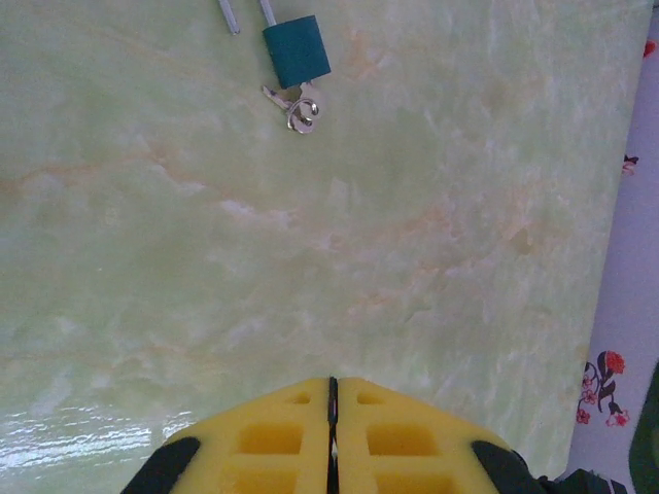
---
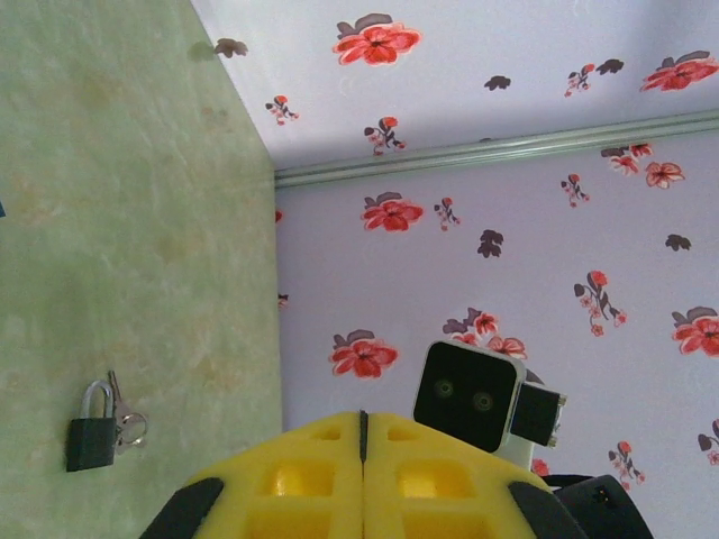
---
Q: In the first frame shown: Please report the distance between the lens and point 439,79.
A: 253 mm.
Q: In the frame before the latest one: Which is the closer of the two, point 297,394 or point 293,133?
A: Point 297,394.
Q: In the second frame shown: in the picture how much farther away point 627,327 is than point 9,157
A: 514 mm.
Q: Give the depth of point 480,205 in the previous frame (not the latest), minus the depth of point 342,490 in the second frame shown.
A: 247 mm.
